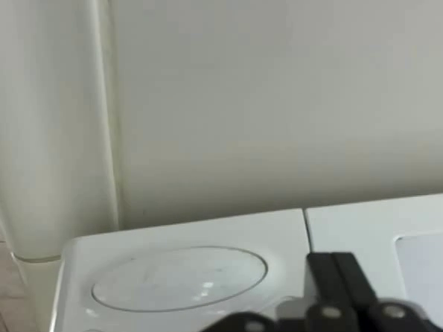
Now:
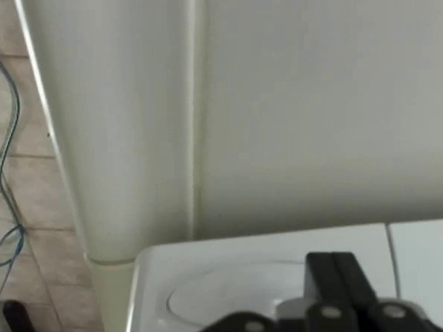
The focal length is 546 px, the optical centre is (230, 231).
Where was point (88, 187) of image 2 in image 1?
[10, 183]
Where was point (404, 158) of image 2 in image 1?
[316, 147]
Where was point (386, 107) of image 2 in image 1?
[294, 98]
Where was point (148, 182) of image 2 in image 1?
[70, 176]
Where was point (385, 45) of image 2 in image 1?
[286, 38]
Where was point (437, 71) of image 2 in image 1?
[337, 62]
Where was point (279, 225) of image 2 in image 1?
[204, 216]
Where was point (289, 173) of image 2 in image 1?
[209, 164]
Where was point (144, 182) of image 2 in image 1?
[66, 177]
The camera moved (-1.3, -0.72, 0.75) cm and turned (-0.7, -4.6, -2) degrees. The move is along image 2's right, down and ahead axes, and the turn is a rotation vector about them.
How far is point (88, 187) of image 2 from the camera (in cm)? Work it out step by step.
Match in image 1: (10, 183)
Lens distortion: small
Without the rotation = (10, 183) rotated by (0.7, 4.6, 2) degrees = (61, 171)
Disparity in x = 61 - 88 = -27 px
Pixels from centre = 61 - 230 = -169 px
Depth = (focal length · move right - pixels from centre · move ahead) / disparity = (546 · (-1.3) - (-169) · 0.75) / (-27) = (-709.8 - (-126.75)) / (-27) = -583.05 / (-27) = 21.6 cm
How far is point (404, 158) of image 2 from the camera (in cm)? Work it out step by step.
Match in image 1: (316, 147)
Lens distortion: small
Without the rotation = (316, 147) rotated by (0.7, 4.6, 2) degrees = (365, 143)
Disparity in x = 365 - 404 = -39 px
Pixels from centre = 365 - 230 = 135 px
Depth = (focal length · move right - pixels from centre · move ahead) / disparity = (546 · (-1.3) - 135 · 0.75) / (-39) = (-709.8 - 101.25) / (-39) = -811.05 / (-39) = 20.8 cm
